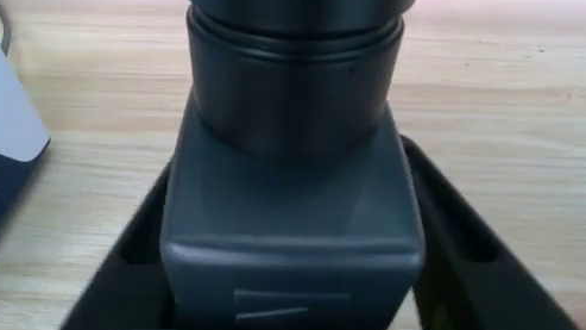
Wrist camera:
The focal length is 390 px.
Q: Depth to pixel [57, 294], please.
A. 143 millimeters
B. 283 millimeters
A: A.
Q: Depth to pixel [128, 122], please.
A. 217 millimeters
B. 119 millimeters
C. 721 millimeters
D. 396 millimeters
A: A.
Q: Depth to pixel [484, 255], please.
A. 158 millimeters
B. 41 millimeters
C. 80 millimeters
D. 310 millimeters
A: C.
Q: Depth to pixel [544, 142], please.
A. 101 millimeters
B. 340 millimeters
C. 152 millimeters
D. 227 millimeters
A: D.
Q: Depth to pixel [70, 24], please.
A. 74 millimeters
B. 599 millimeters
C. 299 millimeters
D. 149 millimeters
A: C.
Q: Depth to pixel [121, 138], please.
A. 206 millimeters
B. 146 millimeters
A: A.
